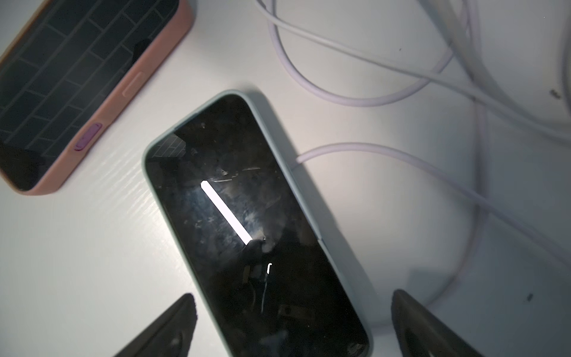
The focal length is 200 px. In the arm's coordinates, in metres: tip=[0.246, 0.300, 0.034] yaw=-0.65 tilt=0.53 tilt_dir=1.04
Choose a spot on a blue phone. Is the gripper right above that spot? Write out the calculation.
Blue phone: at (241, 201)
Spot straight below the gripper: (290, 290)
Error right in the picture ≈ -0.027 m
Error up in the picture ≈ 0.042 m
Picture right, in the arm's axes = (cos(yaw), sin(yaw)) = (cos(-0.65), sin(-0.65)) = (0.796, -0.605)
Picture up, in the arm's axes = (-sin(yaw), cos(yaw)) = (0.605, 0.796)
Move = error right · picture right + error up · picture up = -0.027 · (0.796, -0.605) + 0.042 · (0.605, 0.796) = (0.004, 0.050) m
Goal = tip + move = (0.246, 0.300) + (0.004, 0.050) = (0.250, 0.350) m
Length of the move = √(0.004² + 0.050²) = 0.050 m
Lined up (within 0.02 m)? 0.050 ≥ 0.02, so no
